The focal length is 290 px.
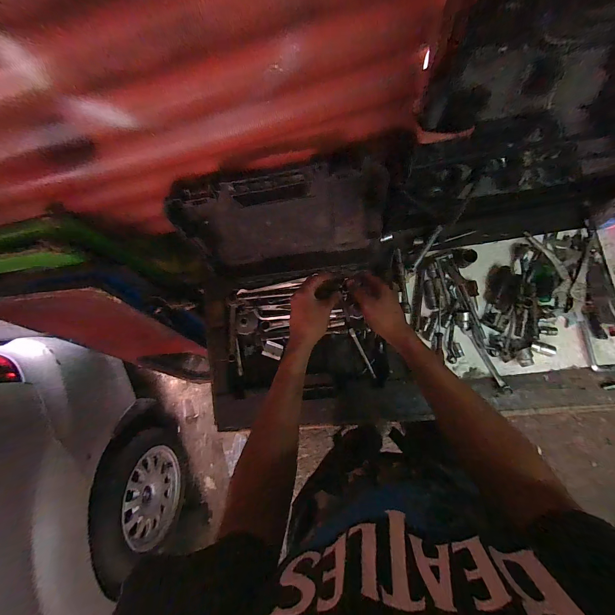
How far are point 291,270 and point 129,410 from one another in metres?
1.022

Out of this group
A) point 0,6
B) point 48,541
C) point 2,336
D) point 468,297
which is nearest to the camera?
point 0,6

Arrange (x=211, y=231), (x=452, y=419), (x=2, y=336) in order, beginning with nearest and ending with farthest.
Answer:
(x=452, y=419) → (x=211, y=231) → (x=2, y=336)

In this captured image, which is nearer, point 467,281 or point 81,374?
point 467,281

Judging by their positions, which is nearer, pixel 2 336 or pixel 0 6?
pixel 0 6

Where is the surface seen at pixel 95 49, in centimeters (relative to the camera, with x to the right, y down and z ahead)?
(-24.8, -30.3, 33.8)

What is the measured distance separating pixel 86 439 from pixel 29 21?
3.817 ft

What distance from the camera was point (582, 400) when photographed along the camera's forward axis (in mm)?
718

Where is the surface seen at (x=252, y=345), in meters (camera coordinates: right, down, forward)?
(-0.155, 0.107, 0.811)

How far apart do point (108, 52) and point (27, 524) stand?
46.97 inches

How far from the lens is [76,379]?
1044mm

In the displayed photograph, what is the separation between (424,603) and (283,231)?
66.6 centimetres

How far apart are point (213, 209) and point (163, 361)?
83.7 cm

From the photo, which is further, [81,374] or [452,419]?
[81,374]

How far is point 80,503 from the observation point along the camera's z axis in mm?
943

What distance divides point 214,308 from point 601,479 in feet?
5.435

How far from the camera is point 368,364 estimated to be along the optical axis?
772 millimetres

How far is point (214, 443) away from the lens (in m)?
1.552

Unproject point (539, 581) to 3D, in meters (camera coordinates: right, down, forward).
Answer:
(0.183, 0.216, 0.227)

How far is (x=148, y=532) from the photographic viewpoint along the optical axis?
3.945 ft

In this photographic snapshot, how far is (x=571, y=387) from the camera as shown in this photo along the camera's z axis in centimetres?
72.5

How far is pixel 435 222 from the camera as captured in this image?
0.786 metres

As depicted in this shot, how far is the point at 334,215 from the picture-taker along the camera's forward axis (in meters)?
0.681
